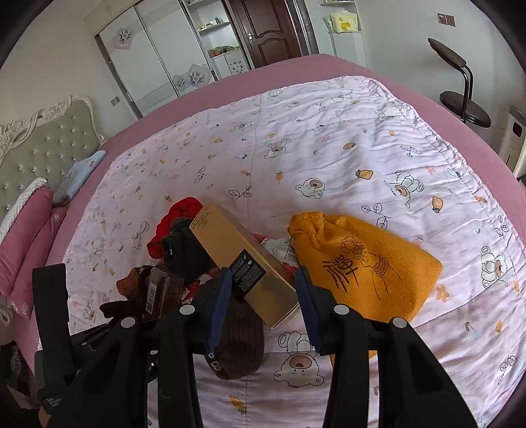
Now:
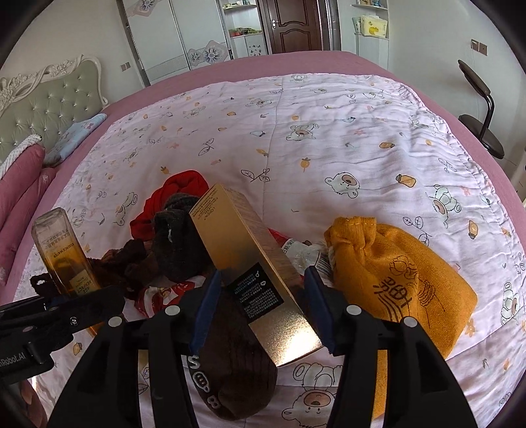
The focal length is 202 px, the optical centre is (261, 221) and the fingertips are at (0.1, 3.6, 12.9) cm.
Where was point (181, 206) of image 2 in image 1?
[179, 229]
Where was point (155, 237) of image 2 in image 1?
[165, 254]
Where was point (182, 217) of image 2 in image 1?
[179, 237]
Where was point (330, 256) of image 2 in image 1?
[293, 245]
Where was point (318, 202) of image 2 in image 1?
[290, 207]
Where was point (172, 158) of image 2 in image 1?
[173, 188]
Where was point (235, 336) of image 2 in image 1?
[230, 314]
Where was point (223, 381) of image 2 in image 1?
[223, 349]
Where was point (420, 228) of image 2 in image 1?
[379, 213]
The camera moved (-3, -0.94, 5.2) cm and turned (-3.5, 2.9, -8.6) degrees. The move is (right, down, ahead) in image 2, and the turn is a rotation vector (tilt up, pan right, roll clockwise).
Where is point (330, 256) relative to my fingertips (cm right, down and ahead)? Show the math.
Match in image 1: (293, 245)
Lens distortion: small
Without the rotation = (293, 245) rotated by (3.5, -2.9, 8.6) degrees = (279, 236)
Shift in x = 279 - 330 = -51 px
Pixels from centre = 279 - 261 = 18 px
Depth = (focal length * move right - pixels from centre * move ahead) / shift = (202 * (-3) - 18 * 5.2) / (-51) = (-606 - 93.6) / (-51) = -699.6 / (-51) = 13.7 cm
Right of the camera: about 4.9 cm
Down from the camera: about 2.5 cm
From the fingertips = (right, down, depth) - fingertips = (4.9, 2.5, 13.7) - (0.1, 3.6, 12.9) = (4.8, -1.1, 0.8) cm
Between the fingers? maybe
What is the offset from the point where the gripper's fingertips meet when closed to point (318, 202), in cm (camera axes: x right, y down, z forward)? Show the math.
Match in image 1: (290, 207)
Lens distortion: small
Without the rotation = (290, 207) rotated by (3.5, -2.9, 8.6) degrees = (282, 198)
Shift in x = 282 - 318 = -36 px
Pixels from centre = 282 - 261 = 21 px
Depth = (focal length * move right - pixels from centre * move ahead) / shift = (202 * (-3) - 21 * 5.2) / (-36) = (-606 - 109.2) / (-36) = -715.2 / (-36) = 19.9 cm
Right of the camera = (x - centre x) * depth / focal length = (318 - 261) * 19.9 / 202 = 5.6 cm
Down from the camera = (y - centre y) * depth / focal length = (202 - 221) * 19.9 / 202 = -1.9 cm
From the fingertips = (right, down, depth) - fingertips = (5.6, -1.9, 19.9) - (0.1, 3.6, 12.9) = (5.5, -5.5, 7.0) cm
Between the fingers? no
